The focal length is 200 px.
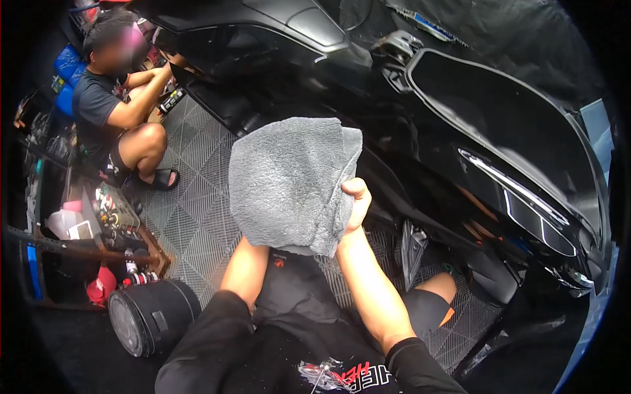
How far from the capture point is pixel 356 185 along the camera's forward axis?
0.884 ft

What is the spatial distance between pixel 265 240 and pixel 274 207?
2.51 inches

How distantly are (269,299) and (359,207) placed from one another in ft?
1.149

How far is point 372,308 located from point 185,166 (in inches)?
43.65

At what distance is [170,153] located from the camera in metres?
0.969

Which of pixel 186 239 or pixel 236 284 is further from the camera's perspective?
pixel 186 239

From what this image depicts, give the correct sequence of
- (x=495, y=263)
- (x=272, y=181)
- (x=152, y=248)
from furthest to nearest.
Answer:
(x=152, y=248) → (x=495, y=263) → (x=272, y=181)

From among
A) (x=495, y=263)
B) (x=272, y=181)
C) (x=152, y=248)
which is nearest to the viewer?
(x=272, y=181)

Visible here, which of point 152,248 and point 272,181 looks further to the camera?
point 152,248

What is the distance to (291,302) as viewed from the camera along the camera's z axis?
462mm

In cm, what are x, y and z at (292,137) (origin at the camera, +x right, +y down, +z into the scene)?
(-3.3, -7.7, 26.8)

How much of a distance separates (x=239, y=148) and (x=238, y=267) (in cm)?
23.5

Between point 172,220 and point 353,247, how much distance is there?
0.982 m

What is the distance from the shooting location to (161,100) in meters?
1.052

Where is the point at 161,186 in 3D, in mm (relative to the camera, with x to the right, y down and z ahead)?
(-869, -45, 883)

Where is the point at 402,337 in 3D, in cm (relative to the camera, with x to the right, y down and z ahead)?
(16.0, 26.8, 28.2)

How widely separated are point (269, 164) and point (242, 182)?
0.051 metres

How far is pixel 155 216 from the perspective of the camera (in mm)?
869

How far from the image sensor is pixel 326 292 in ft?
1.735

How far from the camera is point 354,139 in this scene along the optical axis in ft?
0.951

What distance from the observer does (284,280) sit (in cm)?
48.2

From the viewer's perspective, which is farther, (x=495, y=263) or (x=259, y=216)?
(x=495, y=263)

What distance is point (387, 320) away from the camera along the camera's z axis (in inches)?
11.80
